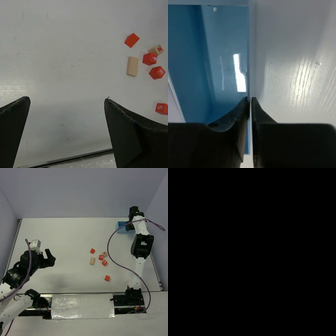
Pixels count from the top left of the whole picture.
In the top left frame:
Q: Gripper needs to go left or right to reach the oblong block at pixel x=132, y=66?
A: Right.
Q: Relative to my gripper, is the tan cube at pixel x=156, y=49 on the left or the right?
A: Right.
